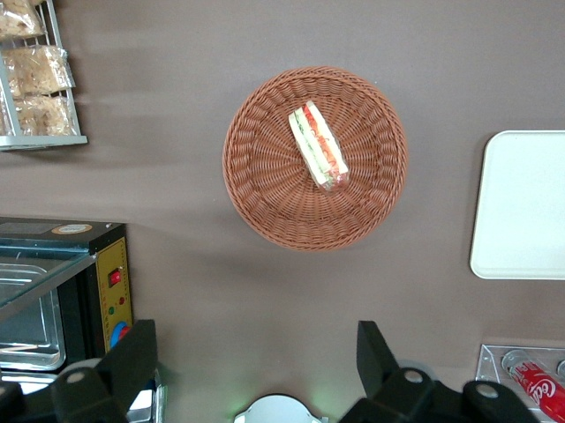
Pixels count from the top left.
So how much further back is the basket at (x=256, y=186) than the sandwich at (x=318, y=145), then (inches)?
4.1 inches.
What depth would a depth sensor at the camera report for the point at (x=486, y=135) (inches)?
22.6 inches.
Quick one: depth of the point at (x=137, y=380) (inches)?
5.1 inches.
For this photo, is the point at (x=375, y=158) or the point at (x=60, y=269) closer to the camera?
The point at (x=60, y=269).
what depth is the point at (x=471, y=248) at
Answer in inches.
24.4 inches.
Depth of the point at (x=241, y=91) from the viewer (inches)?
22.7 inches.
